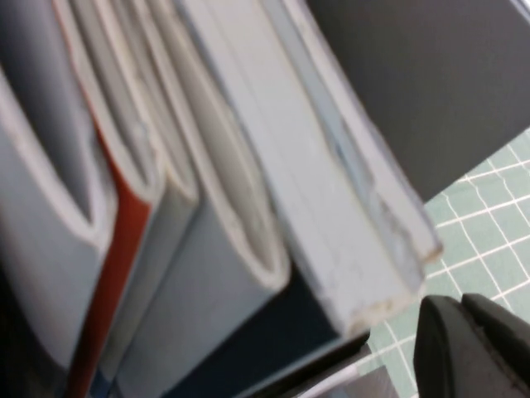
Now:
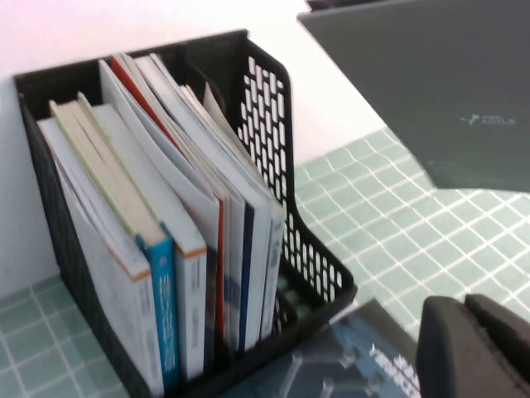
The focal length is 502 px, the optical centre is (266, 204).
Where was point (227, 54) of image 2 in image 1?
out of view
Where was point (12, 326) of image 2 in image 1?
out of view
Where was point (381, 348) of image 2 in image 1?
out of view
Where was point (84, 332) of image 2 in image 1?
out of view
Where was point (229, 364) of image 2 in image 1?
out of view
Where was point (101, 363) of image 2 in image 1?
out of view
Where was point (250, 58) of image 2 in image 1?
out of view
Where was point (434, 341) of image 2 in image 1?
on the gripper
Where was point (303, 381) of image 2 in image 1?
out of view
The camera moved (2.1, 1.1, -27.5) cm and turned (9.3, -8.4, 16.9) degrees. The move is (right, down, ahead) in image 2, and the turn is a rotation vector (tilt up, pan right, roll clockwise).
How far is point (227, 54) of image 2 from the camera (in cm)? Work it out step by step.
Same point in image 1: out of view, so can't triangulate
Estimated depth ≈ 57.9 cm
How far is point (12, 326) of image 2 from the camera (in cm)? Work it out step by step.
Same point in image 1: out of view, so can't triangulate
Estimated depth ≈ 58.5 cm
